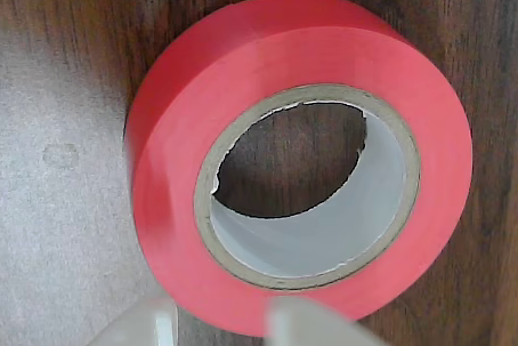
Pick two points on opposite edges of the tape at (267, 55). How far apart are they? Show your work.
Physical size ≈ 12.8 cm
Edge pixels: (132, 188), (468, 129)
Apparent size = √((468 − 132)² + (188 − 129)²) = 341 px
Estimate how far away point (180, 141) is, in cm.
9.2
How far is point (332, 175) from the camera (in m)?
0.14
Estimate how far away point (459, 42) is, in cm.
12.9
